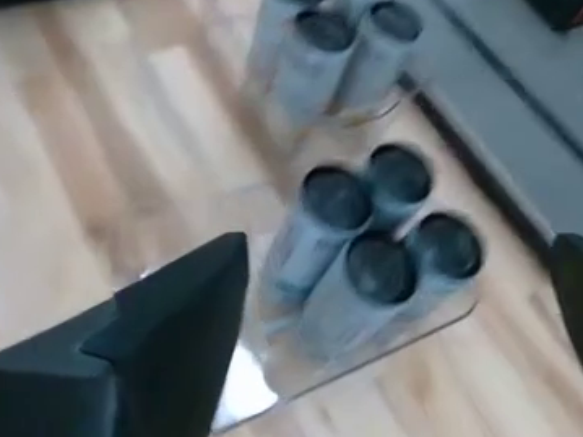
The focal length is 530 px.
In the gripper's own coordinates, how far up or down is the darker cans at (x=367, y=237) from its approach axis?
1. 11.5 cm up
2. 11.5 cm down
2. 11.5 cm down
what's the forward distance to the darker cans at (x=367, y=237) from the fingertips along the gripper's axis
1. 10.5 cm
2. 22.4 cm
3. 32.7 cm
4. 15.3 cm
2. 22.4 cm
